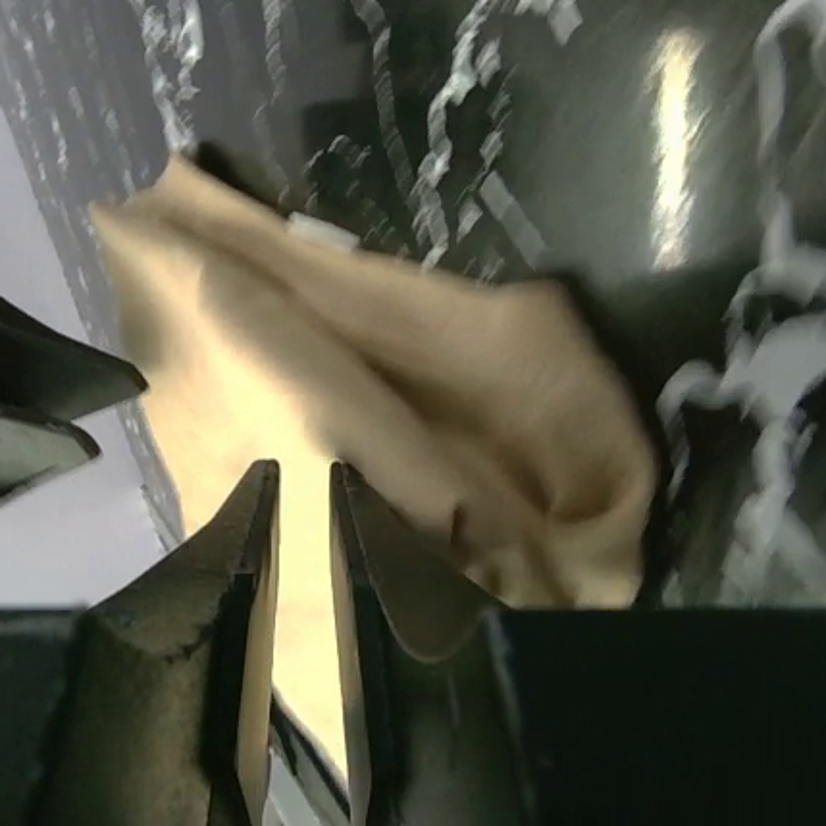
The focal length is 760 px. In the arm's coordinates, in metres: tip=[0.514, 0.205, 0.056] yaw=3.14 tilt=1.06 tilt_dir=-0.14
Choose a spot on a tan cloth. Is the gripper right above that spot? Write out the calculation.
Tan cloth: at (301, 353)
Spot straight below the gripper: (368, 440)
Error right in the image ≈ -0.032 m
Error up in the image ≈ -0.001 m
Image right, in the arm's axes = (cos(yaw), sin(yaw)) = (cos(3.14), sin(3.14)) = (-1.000, 0.002)
Image up, in the arm's axes = (-sin(yaw), cos(yaw)) = (-0.002, -1.000)
Move = error right × image right + error up × image up = -0.032 × (-1.000, 0.002) + (-0.001) × (-0.002, -1.000) = (0.032, 0.001) m
New position = tip + move = (0.514, 0.205) + (0.032, 0.001) = (0.546, 0.206) m
Length of the move = √(0.032² + 0.001²) = 0.032 m
Lined up (within 0.02 m)? 0.032 ≥ 0.02, so no
